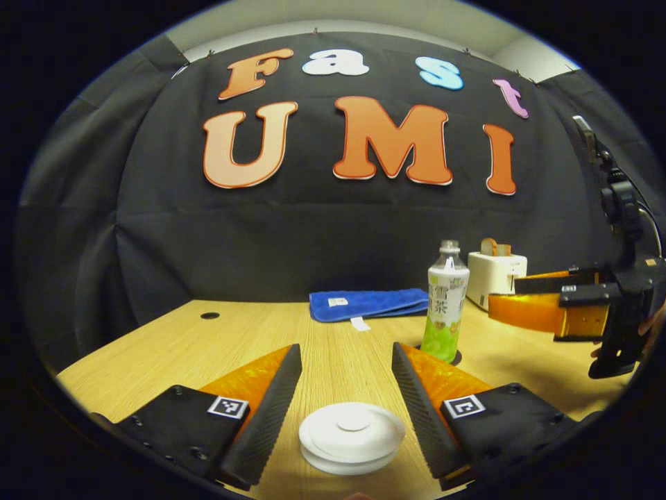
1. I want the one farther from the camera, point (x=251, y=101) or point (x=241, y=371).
Point (x=251, y=101)
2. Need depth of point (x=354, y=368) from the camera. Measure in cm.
About 31.3 centimetres
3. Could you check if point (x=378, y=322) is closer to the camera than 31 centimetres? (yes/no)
No
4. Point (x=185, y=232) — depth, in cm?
About 60.3 centimetres
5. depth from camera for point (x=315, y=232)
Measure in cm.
About 64.7 centimetres
